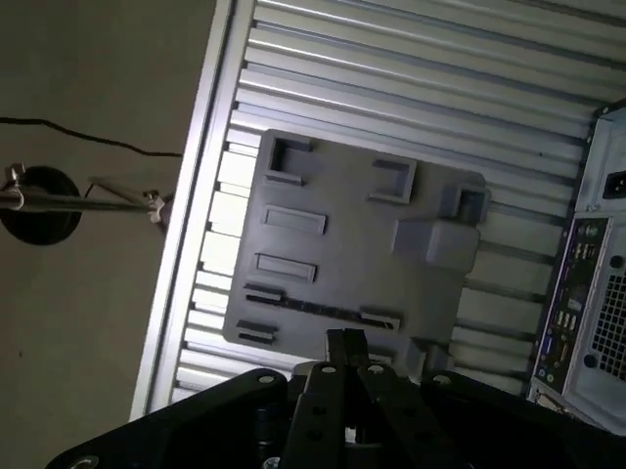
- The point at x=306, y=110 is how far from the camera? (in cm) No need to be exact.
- Looks like 37 centimeters.
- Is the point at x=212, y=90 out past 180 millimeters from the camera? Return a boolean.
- true
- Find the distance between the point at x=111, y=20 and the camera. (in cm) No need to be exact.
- Somewhere near 111 centimeters.
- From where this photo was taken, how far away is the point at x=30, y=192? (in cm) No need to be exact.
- Looks like 46 centimeters.
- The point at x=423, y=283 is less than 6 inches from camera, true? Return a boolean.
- false
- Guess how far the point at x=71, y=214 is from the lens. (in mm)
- Roughly 1100 millimeters from the viewpoint.
